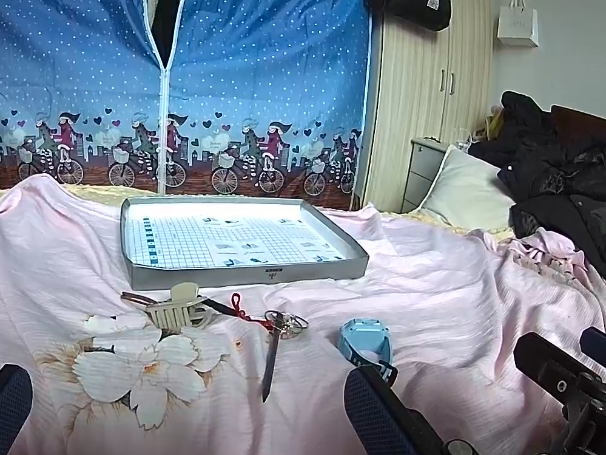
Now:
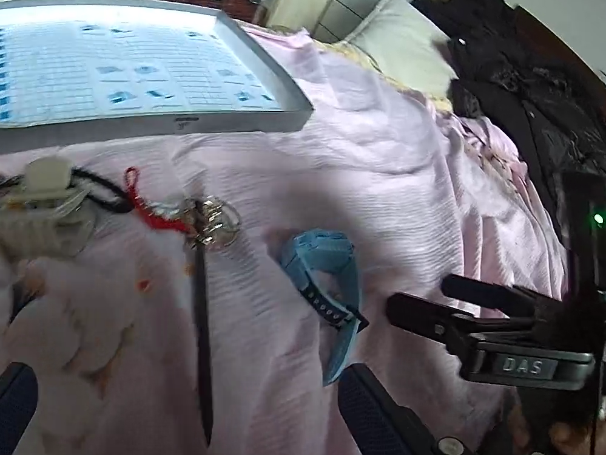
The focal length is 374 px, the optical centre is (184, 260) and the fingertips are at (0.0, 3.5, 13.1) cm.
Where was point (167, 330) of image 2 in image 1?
[250, 365]
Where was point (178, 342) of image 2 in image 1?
[256, 370]
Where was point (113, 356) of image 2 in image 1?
[215, 366]
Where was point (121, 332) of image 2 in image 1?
[221, 356]
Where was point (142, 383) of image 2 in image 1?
[232, 384]
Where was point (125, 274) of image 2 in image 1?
[228, 337]
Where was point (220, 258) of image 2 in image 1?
[289, 339]
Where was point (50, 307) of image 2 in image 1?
[182, 340]
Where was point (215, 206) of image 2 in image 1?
[291, 317]
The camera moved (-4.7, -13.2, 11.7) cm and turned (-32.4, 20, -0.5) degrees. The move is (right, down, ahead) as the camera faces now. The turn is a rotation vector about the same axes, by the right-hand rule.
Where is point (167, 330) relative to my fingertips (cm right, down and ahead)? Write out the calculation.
In image 1: (250, 365)
Lens distortion: small
Without the rotation = (250, 365) rotated by (32.4, -20, 0.5) degrees = (114, 145)
Parallax in y = 145 − 330 = -185 px
Pixels from centre = 145 − 260 = -115 px
Depth = (focal length × move down − pixels from centre × move ahead) / parallax = (374 × (-13.2) − (-115) × 11.7) / (-185) = (-4936.8 − (-1345.5)) / (-185) = -3591.3 / (-185) = 19.4 cm
Right of the camera = (x − centre x) × depth / focal length = (167 − 184) × 19.4 / 374 = -0.9 cm
Down from the camera = (y − centre y) × depth / focal length = (330 − 260) × 19.4 / 374 = 3.6 cm
From the fingertips = (right, down, depth) − fingertips = (-0.9, 3.6, 19.4) − (0.0, 3.5, 13.1) = (-0.9, 0.1, 6.3) cm
If I closed now, would that point be between the fingertips? no
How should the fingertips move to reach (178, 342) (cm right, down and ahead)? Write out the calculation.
In image 1: (256, 370)
Lens distortion: small
Without the rotation = (256, 370) rotated by (32.4, -20, 0.5) degrees = (120, 150)
Parallax in y = 150 − 342 = -192 px
Pixels from centre = 150 − 260 = -110 px
Depth = (focal length × move down − pixels from centre × move ahead) / parallax = (374 × (-13.2) − (-110) × 11.7) / (-192) = (-4936.8 − (-1287)) / (-192) = -3649.8 / (-192) = 19.0 cm
Right of the camera = (x − centre x) × depth / focal length = (178 − 184) × 19.0 / 374 = -0.3 cm
Down from the camera = (y − centre y) × depth / focal length = (342 − 260) × 19.0 / 374 = 4.2 cm
From the fingertips = (right, down, depth) − fingertips = (-0.3, 4.2, 19.0) − (0.0, 3.5, 13.1) = (-0.3, 0.7, 5.9) cm
If I closed now, would that point be between the fingertips? no
